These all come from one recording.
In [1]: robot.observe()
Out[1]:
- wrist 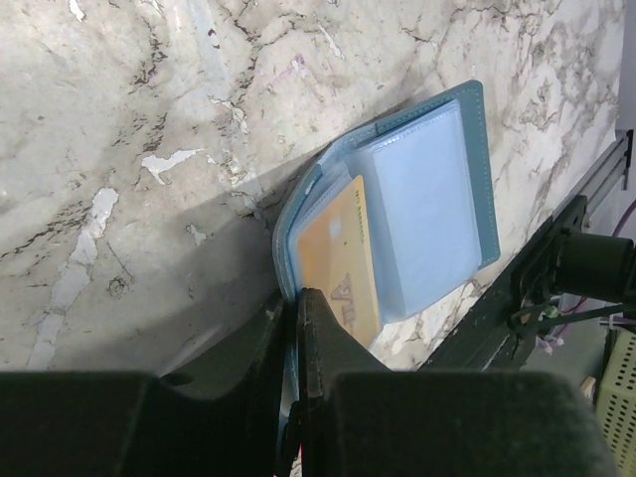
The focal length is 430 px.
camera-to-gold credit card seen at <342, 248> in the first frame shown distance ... 17 cm
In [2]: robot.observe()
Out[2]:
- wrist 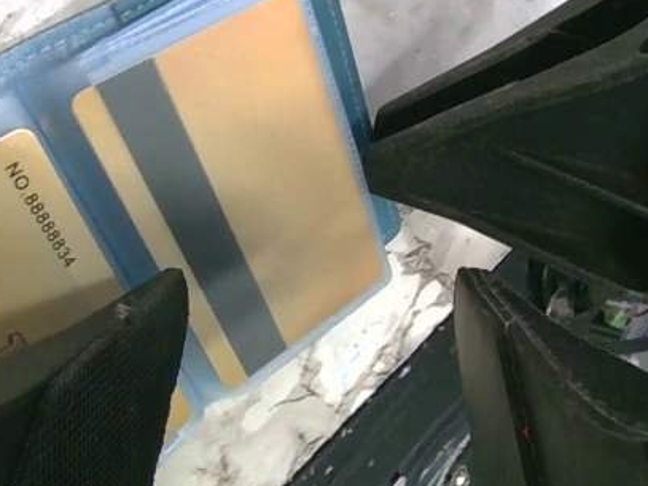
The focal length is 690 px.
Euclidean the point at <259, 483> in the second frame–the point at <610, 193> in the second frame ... 14 cm
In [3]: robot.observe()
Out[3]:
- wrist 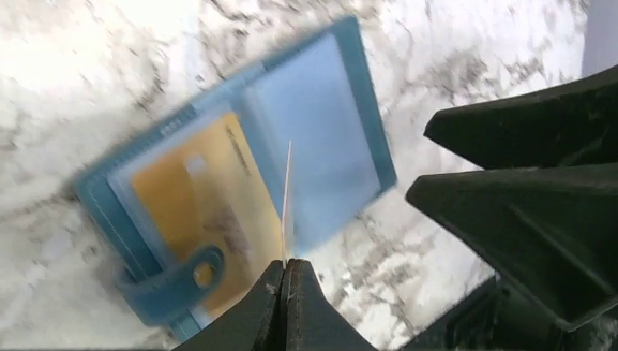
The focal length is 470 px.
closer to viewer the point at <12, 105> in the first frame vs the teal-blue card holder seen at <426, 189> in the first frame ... the point at <12, 105> in the first frame
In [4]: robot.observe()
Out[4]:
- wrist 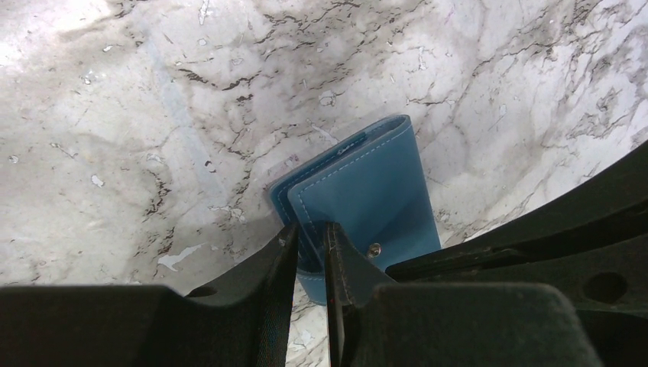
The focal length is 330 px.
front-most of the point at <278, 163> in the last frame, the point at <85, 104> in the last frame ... the point at <85, 104> in the last frame
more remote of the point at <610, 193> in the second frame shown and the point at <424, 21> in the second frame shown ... the point at <424, 21> in the second frame shown
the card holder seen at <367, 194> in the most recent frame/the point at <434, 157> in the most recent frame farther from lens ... the point at <434, 157> in the most recent frame
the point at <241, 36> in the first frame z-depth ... 14 cm
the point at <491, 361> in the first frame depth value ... 36 cm
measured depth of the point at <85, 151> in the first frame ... 12 cm
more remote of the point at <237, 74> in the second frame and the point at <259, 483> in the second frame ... the point at <259, 483> in the second frame
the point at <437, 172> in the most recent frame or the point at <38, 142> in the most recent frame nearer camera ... the point at <38, 142> in the most recent frame
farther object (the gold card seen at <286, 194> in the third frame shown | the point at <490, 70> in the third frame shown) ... the point at <490, 70> in the third frame shown
